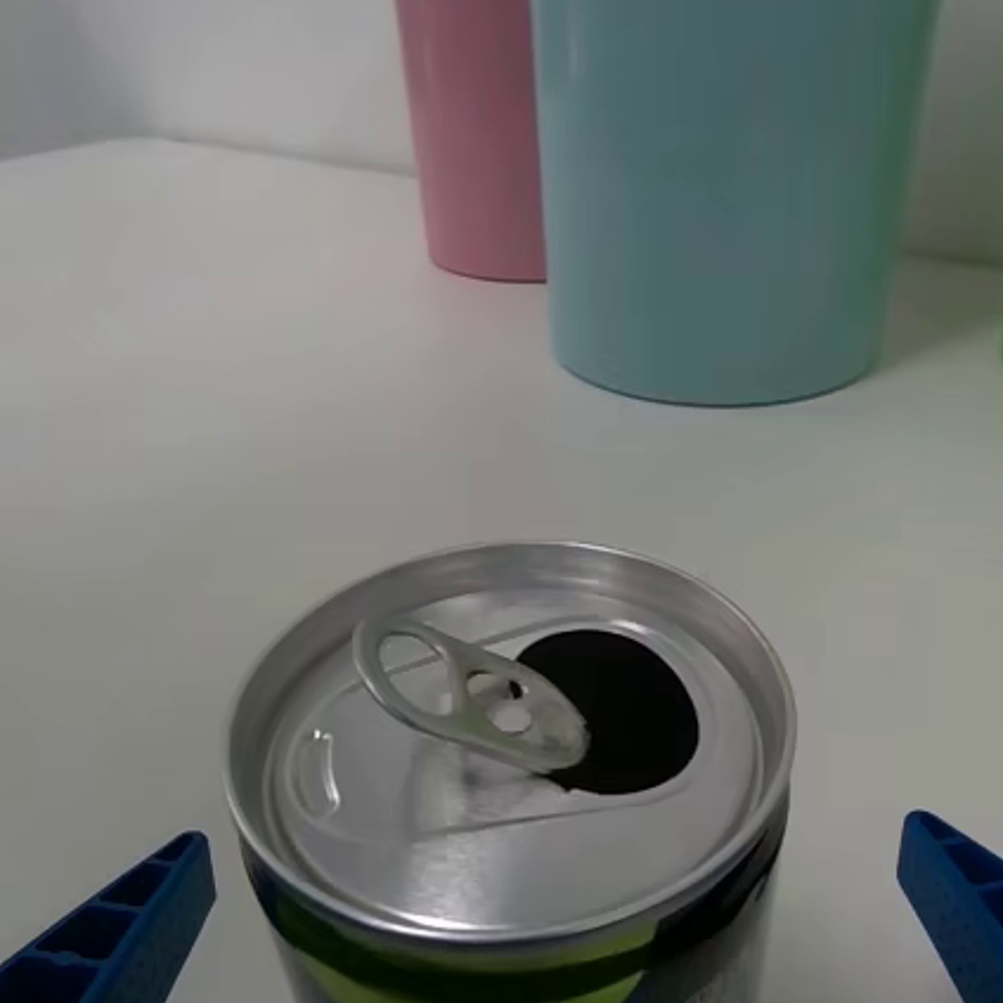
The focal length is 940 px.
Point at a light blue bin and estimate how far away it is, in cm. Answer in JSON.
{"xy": [732, 76], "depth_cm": 30.5}
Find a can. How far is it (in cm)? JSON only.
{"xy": [519, 881], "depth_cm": 7.1}
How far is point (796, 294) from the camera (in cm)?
35.0
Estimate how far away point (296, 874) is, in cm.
7.1
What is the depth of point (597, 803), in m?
0.078
